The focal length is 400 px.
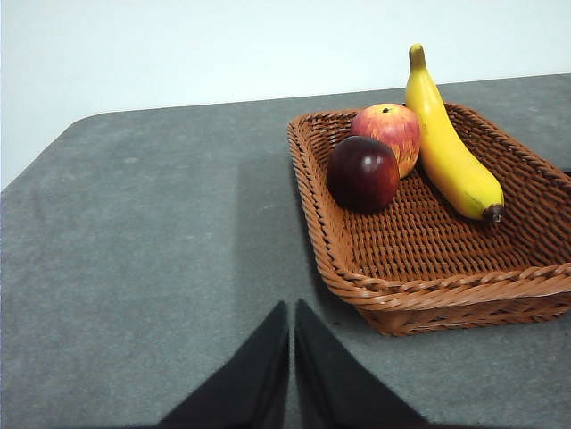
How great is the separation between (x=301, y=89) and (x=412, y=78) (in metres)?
0.312

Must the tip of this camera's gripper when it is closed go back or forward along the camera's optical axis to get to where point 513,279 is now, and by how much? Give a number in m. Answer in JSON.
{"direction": "forward", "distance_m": 0.086}

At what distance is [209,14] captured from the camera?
613 mm

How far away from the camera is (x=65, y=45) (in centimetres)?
61.3

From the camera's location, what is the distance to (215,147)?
53.6 cm

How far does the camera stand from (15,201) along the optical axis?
1.429 feet

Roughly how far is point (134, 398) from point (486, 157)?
0.340 meters

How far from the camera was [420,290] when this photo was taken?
0.208 metres

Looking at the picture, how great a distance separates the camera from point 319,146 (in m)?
0.439

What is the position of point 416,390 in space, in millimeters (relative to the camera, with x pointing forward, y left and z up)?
(228, -69, -98)

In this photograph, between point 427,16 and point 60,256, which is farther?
point 427,16

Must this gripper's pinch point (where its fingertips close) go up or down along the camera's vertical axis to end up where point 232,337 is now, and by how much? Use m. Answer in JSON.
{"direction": "down", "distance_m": 0.050}

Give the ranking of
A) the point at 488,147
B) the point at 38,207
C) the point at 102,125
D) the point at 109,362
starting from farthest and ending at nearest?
1. the point at 102,125
2. the point at 38,207
3. the point at 488,147
4. the point at 109,362

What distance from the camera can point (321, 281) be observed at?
30.5 centimetres

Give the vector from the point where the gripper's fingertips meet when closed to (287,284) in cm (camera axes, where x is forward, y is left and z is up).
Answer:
(18.2, 0.4, -2.3)

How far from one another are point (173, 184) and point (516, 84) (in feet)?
1.966

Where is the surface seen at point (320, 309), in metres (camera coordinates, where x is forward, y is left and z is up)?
(0.282, -0.020, -0.066)

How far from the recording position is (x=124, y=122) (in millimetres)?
640

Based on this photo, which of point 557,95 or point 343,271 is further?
point 557,95

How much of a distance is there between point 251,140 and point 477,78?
43.9 centimetres

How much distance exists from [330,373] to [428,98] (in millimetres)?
367

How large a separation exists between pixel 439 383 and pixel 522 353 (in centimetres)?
5.8

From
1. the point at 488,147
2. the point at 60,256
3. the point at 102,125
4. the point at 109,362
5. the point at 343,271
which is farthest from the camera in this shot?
the point at 102,125

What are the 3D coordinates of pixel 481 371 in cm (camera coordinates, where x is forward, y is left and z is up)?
(23.6, -11.0, -9.1)

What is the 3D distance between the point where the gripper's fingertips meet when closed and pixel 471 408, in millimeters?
153

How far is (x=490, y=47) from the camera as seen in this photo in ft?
2.256

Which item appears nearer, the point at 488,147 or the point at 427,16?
the point at 488,147
